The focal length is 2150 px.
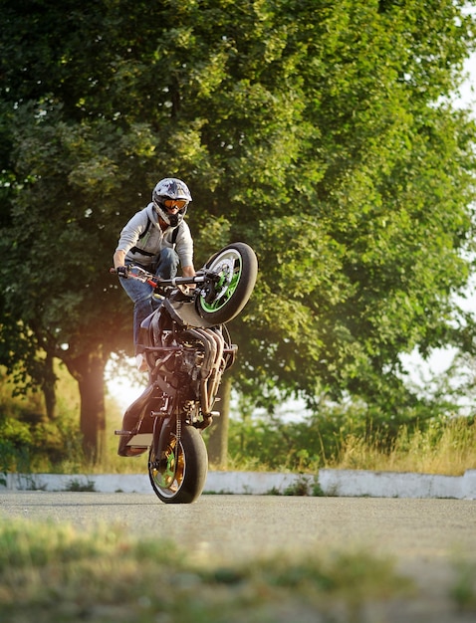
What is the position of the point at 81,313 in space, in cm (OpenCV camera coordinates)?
(-280, 4, 3850)

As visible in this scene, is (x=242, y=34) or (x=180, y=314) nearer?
(x=180, y=314)

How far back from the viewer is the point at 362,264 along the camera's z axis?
46.2 metres

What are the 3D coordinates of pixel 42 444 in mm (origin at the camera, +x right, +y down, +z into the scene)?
(-4466, 3034, 49157)

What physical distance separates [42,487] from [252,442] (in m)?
18.5

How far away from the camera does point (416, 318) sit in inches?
2008

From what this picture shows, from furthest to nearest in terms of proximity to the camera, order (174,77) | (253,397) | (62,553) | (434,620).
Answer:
(253,397) > (174,77) > (62,553) > (434,620)

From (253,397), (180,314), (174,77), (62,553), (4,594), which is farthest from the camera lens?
(253,397)

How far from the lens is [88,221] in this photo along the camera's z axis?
3947cm

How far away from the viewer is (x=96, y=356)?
1783 inches

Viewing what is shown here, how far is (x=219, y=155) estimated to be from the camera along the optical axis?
37.9 meters

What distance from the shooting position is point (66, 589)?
7.33m

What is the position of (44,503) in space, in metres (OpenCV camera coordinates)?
(-1.79, 1.77, 19.86)

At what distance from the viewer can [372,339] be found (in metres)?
46.7

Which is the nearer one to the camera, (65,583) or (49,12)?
(65,583)

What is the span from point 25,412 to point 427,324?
10.3 metres

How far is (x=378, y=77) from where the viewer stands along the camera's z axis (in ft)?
135

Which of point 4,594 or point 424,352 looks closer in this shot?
point 4,594

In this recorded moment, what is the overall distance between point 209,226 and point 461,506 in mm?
17101

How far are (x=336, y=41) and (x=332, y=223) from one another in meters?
3.42

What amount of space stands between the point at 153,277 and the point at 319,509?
246cm

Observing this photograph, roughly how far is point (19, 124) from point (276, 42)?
472 centimetres

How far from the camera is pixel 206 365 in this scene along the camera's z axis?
1723cm
